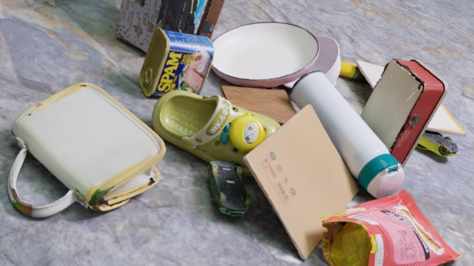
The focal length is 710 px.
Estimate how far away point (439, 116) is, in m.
1.282
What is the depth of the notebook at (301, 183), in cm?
93.5
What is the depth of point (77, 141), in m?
0.797
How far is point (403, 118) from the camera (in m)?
1.047
